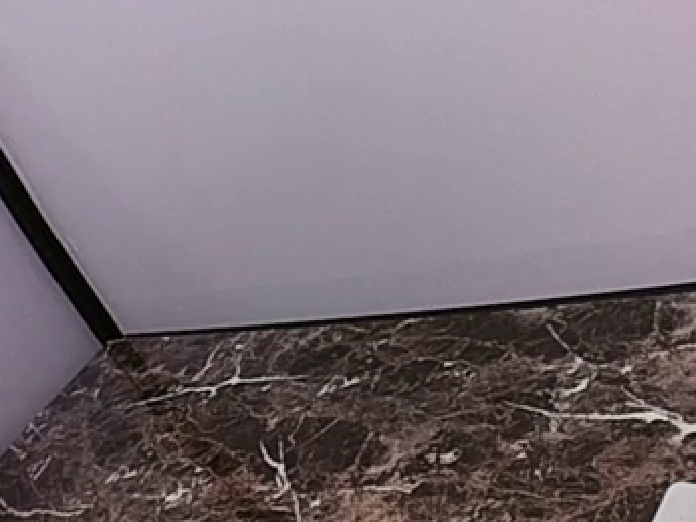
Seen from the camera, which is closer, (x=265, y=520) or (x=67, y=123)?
(x=265, y=520)

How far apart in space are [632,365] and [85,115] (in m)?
0.66

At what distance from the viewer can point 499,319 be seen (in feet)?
1.97

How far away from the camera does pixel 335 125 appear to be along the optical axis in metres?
0.62

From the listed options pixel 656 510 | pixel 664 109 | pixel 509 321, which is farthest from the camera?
pixel 509 321

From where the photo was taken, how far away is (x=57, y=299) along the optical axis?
1.00 meters

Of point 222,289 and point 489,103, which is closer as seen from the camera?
point 489,103

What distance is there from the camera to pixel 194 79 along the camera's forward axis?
668 millimetres

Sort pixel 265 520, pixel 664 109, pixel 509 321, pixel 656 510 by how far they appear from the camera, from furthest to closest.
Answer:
pixel 509 321 > pixel 265 520 > pixel 664 109 > pixel 656 510

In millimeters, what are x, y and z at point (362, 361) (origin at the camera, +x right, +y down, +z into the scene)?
(13, 94, 644)

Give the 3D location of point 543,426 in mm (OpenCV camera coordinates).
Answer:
(137, 117, 465)

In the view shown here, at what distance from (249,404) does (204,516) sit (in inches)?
5.76

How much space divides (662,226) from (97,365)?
29.86 inches

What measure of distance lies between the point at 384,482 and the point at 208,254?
0.42m

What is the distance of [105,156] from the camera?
0.81m

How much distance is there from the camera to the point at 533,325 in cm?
57.0

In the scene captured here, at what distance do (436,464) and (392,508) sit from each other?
0.152 ft

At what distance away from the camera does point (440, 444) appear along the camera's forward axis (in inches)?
19.79

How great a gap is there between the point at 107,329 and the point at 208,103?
0.51m

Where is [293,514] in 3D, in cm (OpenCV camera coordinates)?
(-4.3, 19.5, 50.7)

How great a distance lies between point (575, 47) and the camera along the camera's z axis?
0.47 m

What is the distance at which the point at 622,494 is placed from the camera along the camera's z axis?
383mm
